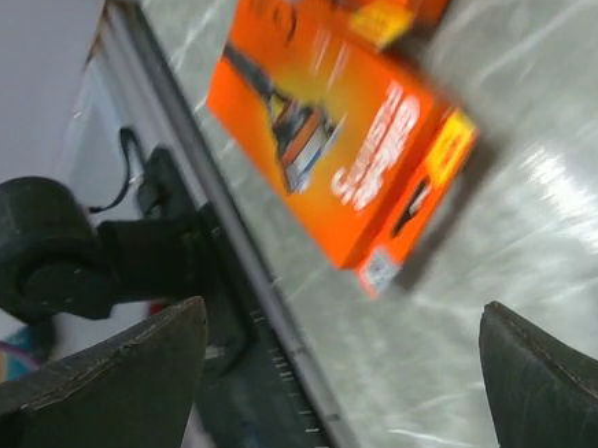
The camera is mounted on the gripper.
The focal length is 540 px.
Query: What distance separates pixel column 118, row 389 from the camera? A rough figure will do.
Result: about 10 cm
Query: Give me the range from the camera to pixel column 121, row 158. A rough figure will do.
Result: about 56 cm
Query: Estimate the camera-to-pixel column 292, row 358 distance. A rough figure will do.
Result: about 35 cm
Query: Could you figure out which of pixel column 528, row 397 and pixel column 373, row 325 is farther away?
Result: pixel column 373, row 325
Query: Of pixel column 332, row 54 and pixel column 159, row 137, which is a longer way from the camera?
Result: pixel column 159, row 137
